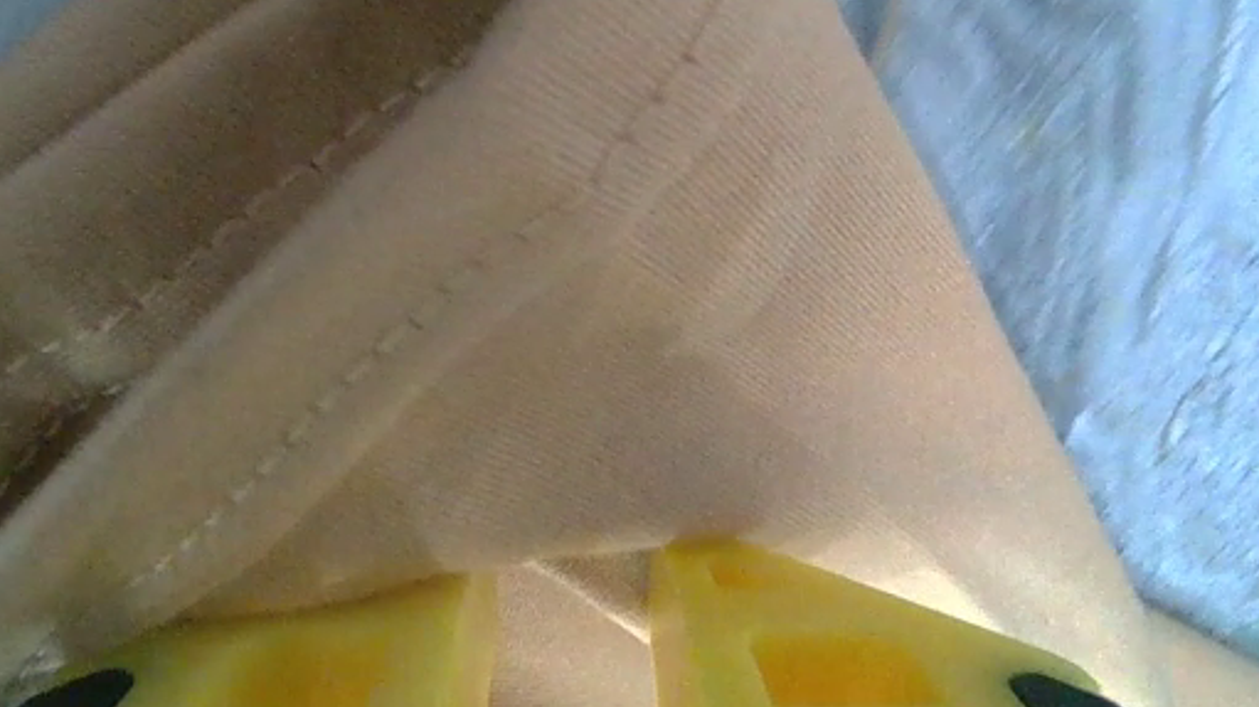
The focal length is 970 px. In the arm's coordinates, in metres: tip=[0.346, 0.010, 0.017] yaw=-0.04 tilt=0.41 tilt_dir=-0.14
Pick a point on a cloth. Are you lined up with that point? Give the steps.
Cloth: at (461, 208)
Going straight down, the gripper lands at: (561, 567)
Offset right in the picture ≈ -0.009 m
Offset up in the picture ≈ 0.044 m
Picture right, in the arm's axes = (cos(yaw), sin(yaw)) = (cos(-0.04), sin(-0.04)) = (0.999, -0.040)
Picture up, in the arm's axes = (-sin(yaw), cos(yaw)) = (0.040, 0.999)
Move = offset right × picture right + offset up × picture up = -0.009 × (0.999, -0.040) + 0.044 × (0.040, 0.999) = (-0.007, 0.044) m
Goal = tip + move = (0.346, 0.010) + (-0.007, 0.044) = (0.339, 0.054) m
Length of the move = √((-0.007)² + 0.044²) = 0.045 m
Lined up (within 0.02 m)? 0.045 ≥ 0.02, so no
